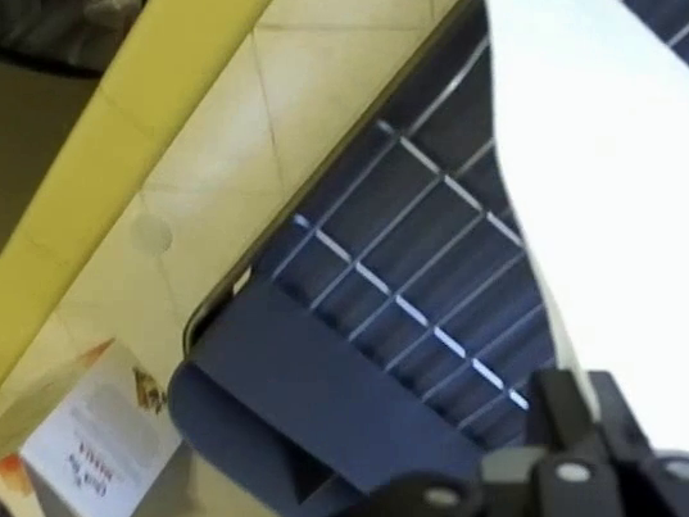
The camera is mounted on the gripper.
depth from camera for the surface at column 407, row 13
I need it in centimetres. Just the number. 51
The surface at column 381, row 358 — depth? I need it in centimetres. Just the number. 55
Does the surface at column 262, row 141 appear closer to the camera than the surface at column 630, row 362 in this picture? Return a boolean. False
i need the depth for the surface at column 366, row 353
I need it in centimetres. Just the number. 55
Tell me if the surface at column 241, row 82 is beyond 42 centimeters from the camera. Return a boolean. True
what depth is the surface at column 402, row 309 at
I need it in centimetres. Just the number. 52
